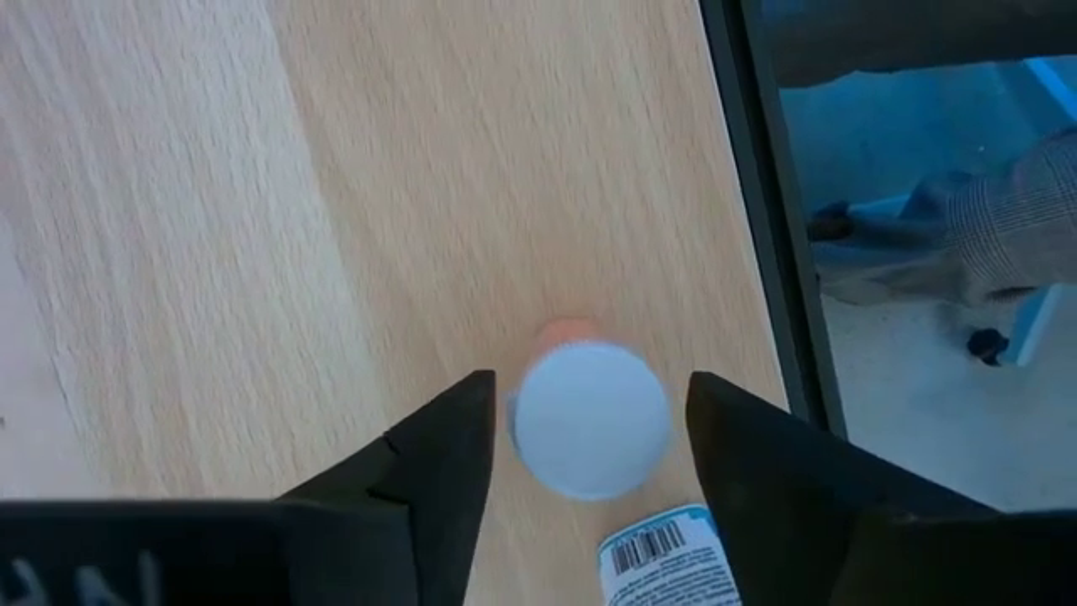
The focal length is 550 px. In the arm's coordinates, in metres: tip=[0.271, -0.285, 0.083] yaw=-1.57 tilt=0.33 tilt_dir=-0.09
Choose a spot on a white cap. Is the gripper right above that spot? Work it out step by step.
White cap: at (589, 421)
Going straight down, the gripper lands at: (593, 402)
Offset right in the image ≈ -0.003 m
Offset up in the image ≈ 0.001 m
Image right, in the arm's axes = (cos(yaw), sin(yaw)) = (cos(-1.57), sin(-1.57)) = (0.001, -1.000)
Image up, in the arm's axes = (-sin(yaw), cos(yaw)) = (1.000, 0.001)
Move = offset right × image right + offset up × image up = -0.003 × (0.001, -1.000) + 0.001 × (1.000, 0.001) = (0.001, 0.003) m
Target = tip + move = (0.271, -0.285) + (0.001, 0.003) = (0.272, -0.282) m
Distance to move = √(0.001² + 0.003²) = 0.003 m
Lined up (within 0.02 m)? 0.003 < 0.02, so yes
